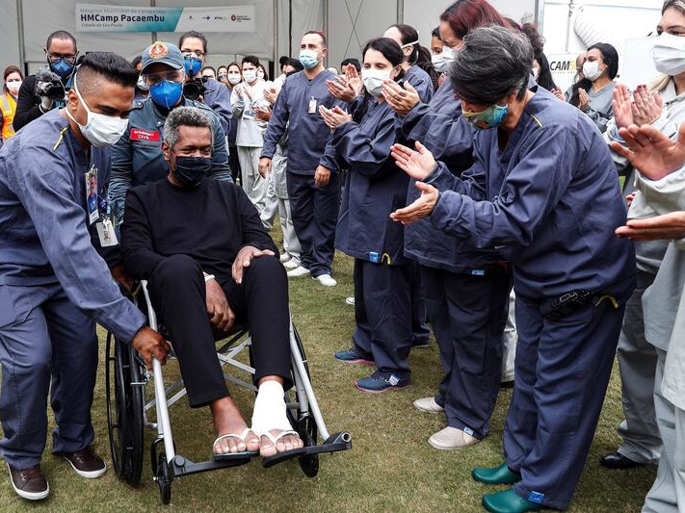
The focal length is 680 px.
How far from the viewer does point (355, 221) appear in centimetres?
368

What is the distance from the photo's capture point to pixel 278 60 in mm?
14582

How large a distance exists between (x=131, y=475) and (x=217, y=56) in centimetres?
1293

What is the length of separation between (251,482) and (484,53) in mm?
1870

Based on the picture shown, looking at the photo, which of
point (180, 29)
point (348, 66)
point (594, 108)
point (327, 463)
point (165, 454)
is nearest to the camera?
point (165, 454)

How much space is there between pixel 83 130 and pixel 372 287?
67.3 inches

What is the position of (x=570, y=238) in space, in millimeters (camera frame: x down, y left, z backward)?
(-62, -778, -2298)

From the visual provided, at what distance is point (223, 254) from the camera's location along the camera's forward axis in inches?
118

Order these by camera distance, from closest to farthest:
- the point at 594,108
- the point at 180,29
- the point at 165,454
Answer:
the point at 165,454 → the point at 594,108 → the point at 180,29

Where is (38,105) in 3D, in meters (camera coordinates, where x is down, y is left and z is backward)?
(-1.06, 2.13, -4.77)

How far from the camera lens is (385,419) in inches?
131

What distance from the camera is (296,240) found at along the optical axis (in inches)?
249

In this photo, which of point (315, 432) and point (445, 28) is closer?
point (315, 432)

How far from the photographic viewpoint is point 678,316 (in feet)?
6.33

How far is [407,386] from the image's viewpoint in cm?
371

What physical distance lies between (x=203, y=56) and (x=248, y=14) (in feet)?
32.4

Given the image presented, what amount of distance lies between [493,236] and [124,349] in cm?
155

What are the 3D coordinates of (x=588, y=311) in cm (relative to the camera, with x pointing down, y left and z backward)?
(19, -85, -234)

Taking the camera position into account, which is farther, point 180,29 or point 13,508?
point 180,29

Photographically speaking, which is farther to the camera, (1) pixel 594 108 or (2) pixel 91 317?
(1) pixel 594 108

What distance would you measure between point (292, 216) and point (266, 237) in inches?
111

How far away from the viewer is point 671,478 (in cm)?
213

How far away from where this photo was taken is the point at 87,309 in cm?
242
